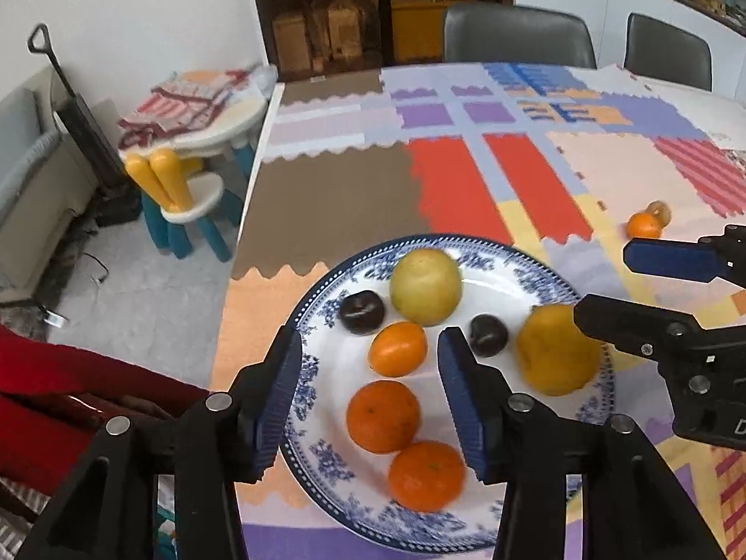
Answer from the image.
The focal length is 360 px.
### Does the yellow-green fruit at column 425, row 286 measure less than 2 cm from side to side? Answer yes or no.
No

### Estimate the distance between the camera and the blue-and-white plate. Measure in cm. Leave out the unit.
23.9

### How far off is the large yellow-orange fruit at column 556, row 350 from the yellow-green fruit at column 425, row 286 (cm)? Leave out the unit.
8.7

